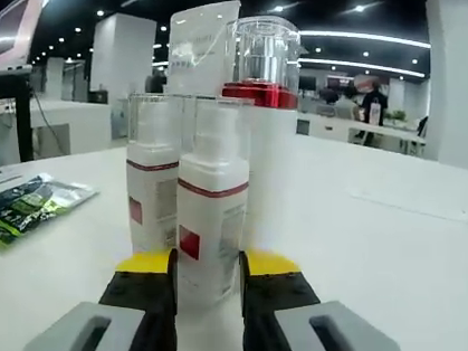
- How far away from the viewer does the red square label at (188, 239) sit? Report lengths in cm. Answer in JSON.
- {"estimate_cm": 10.7}
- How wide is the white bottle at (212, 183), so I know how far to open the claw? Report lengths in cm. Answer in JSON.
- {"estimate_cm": 3.1}
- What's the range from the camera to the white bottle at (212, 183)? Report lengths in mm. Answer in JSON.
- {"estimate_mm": 97}
